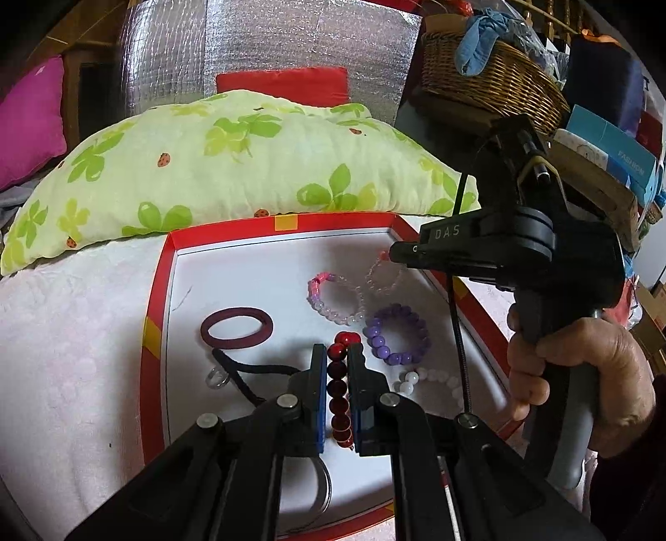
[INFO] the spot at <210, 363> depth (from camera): 15.8 cm
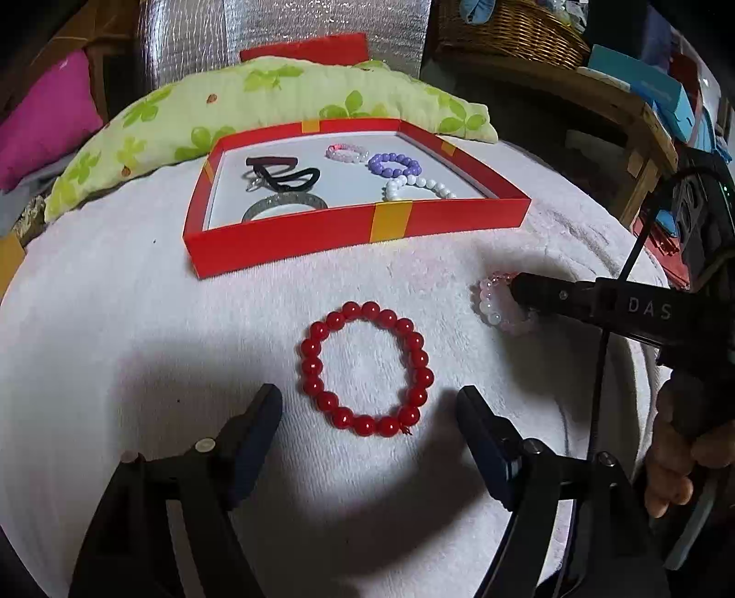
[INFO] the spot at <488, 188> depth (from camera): 24.7 cm
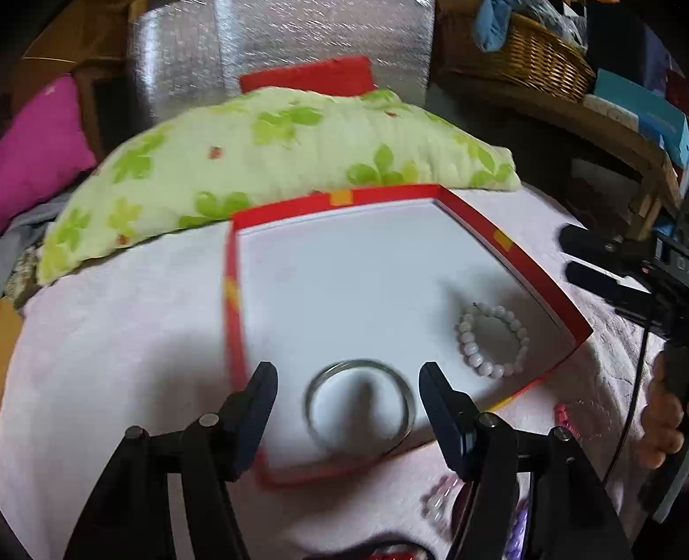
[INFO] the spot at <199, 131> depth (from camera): 30.2 cm
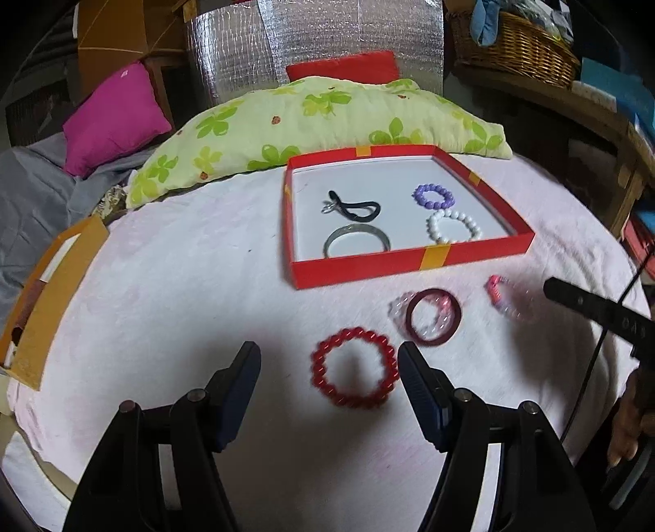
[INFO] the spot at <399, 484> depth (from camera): 11.5 cm
